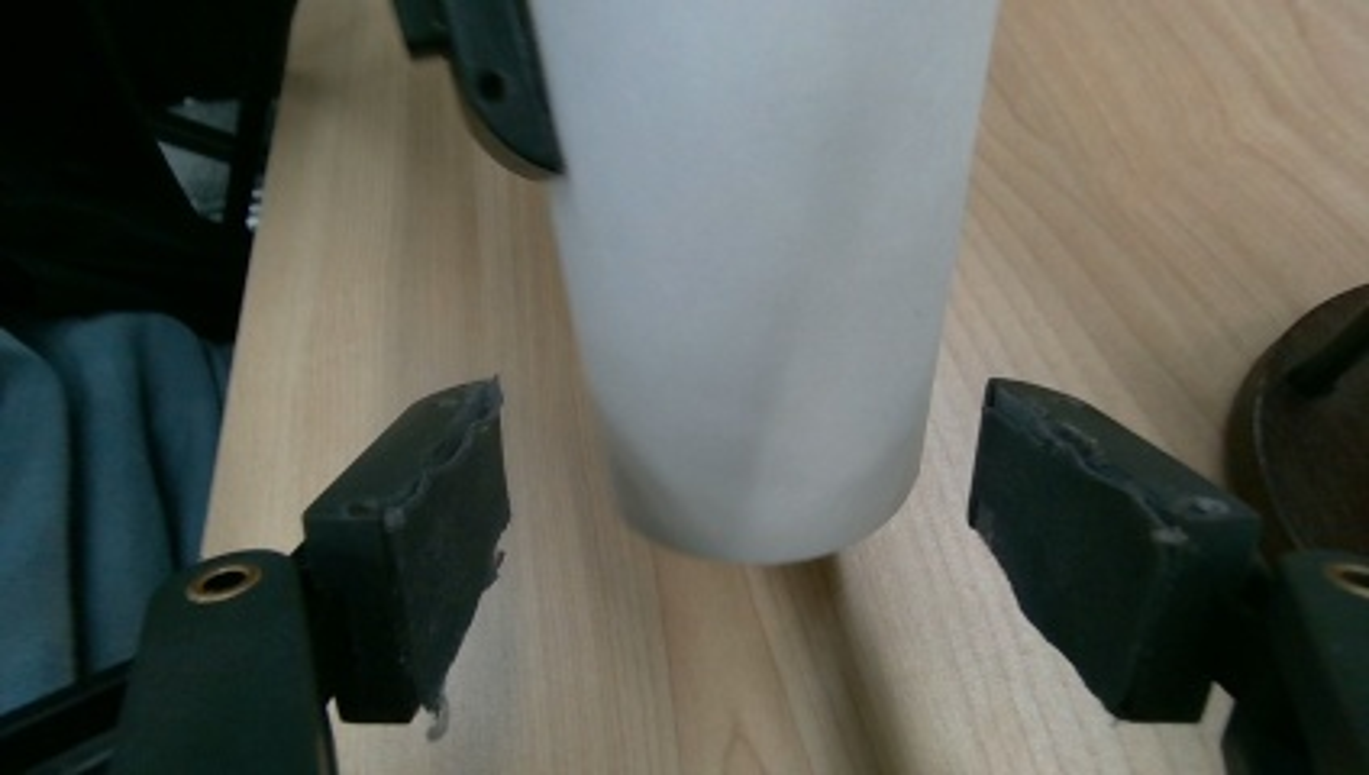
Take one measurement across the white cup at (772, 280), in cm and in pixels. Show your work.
Physical span ≈ 5.6 cm
Edge pixels: (566, 280), (947, 280)
Apparent span = 947 - 566 = 381 px
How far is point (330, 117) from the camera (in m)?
0.269
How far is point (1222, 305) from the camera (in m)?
0.174
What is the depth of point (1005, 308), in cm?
18.2
